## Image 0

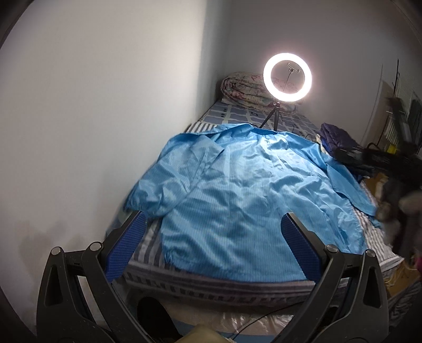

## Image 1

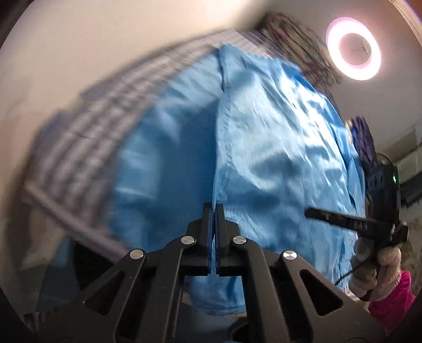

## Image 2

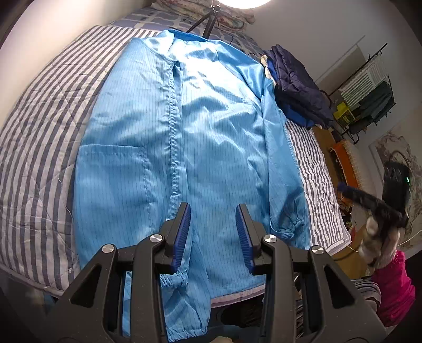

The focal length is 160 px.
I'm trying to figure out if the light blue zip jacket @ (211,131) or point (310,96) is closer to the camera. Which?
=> light blue zip jacket @ (211,131)
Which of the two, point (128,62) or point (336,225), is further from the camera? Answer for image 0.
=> point (336,225)
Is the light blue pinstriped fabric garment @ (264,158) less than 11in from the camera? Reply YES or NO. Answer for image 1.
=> YES.
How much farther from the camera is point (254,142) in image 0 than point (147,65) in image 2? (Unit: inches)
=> 15.8
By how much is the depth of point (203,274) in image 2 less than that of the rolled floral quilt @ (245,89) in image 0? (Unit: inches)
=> 41.2
